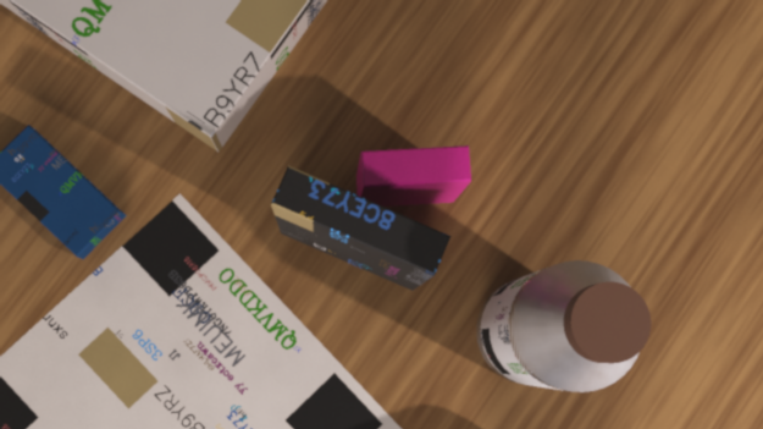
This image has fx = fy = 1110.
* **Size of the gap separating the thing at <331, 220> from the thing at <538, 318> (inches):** 1.4
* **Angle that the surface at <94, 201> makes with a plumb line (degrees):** 90
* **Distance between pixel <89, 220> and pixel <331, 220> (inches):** 6.1
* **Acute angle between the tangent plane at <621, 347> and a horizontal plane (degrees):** 0
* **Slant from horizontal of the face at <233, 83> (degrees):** 0
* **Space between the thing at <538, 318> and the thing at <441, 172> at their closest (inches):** 2.0
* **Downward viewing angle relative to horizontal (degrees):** 82
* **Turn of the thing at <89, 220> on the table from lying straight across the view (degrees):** 43
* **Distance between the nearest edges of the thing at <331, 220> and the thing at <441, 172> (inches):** 0.4
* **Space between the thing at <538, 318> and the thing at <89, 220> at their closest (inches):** 7.4
